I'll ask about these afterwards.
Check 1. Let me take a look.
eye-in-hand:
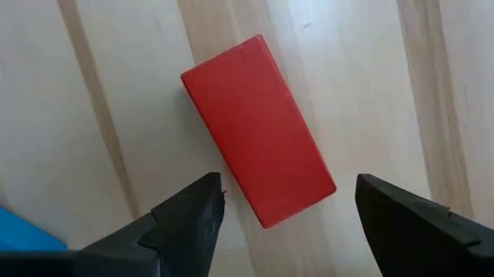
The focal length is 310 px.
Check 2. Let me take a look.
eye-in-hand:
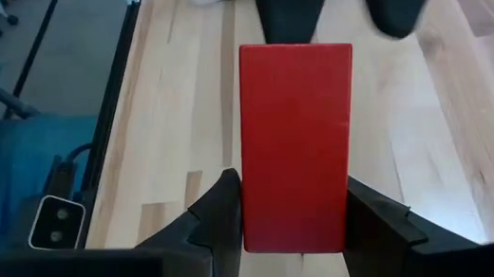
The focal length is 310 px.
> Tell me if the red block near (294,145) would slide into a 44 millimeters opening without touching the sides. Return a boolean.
True
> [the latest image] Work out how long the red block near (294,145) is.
Estimated 58 millimeters.
